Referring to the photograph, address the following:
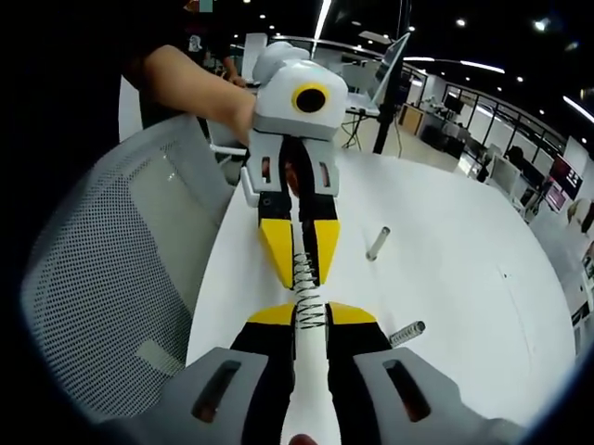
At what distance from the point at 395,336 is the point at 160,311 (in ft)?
0.868

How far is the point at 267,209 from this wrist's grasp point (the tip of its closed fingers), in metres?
0.076

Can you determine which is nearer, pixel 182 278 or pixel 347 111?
pixel 182 278

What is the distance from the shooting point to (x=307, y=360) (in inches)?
6.31

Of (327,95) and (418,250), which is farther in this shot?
(418,250)

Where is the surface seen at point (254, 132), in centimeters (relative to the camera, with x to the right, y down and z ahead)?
(-4.4, -7.6, 15.5)

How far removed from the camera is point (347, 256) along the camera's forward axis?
0.271 meters

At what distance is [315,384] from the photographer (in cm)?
14.0

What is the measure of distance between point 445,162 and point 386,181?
13.252ft

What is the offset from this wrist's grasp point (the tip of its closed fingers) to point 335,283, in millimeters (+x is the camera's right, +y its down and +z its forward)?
(34, 19, 110)

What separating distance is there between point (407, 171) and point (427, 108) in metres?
5.243

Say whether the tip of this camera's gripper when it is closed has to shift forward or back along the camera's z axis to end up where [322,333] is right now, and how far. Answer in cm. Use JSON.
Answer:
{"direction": "forward", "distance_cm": 5.9}

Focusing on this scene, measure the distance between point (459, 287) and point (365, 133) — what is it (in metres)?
3.326

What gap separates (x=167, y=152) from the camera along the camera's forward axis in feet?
0.695

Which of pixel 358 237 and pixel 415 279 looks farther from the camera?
pixel 358 237

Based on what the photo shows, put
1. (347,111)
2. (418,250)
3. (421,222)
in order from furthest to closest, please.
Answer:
1. (347,111)
2. (421,222)
3. (418,250)

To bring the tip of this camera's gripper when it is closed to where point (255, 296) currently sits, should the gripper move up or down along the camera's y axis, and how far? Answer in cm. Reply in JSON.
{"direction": "down", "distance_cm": 2.7}

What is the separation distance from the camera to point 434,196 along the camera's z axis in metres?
0.452

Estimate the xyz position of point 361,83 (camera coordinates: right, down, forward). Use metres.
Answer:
(1.491, -3.606, 4.178)

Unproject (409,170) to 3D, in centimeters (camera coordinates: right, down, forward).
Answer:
(33.3, -15.7, 55.1)

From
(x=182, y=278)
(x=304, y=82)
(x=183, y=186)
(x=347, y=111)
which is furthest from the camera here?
(x=347, y=111)

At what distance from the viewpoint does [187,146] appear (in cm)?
24.9

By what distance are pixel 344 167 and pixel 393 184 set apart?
132 millimetres

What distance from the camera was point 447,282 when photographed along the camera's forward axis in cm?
24.6

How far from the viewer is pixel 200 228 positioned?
0.861 feet

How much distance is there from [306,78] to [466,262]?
1.312 ft

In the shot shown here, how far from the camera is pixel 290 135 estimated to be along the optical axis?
16.3 cm
